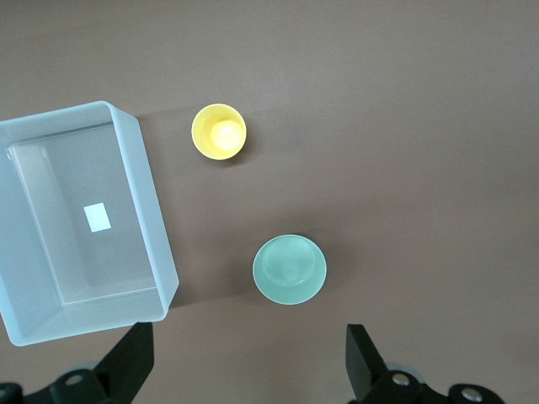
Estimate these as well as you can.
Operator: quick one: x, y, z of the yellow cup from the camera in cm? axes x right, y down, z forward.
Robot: (-8.9, -12.3, 53.1)
